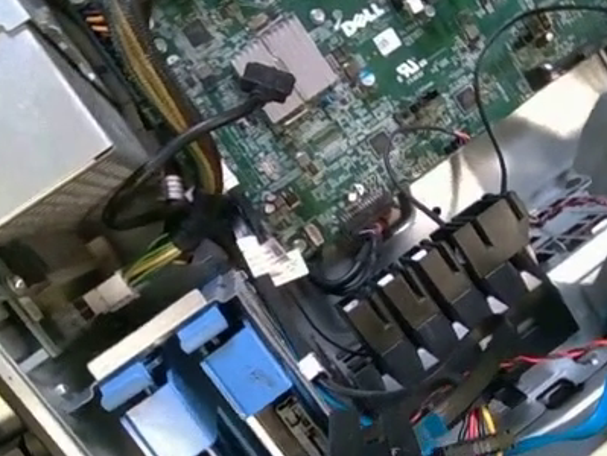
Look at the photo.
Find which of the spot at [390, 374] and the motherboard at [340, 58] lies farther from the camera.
The motherboard at [340, 58] is the farther one.
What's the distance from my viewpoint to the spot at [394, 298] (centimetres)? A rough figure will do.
27 cm or so.
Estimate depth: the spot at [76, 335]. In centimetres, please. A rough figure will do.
22 cm from the camera.
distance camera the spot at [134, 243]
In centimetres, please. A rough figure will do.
I'd estimate 34 cm.
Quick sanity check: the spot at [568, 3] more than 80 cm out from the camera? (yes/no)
no
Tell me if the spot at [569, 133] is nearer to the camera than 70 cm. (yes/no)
yes
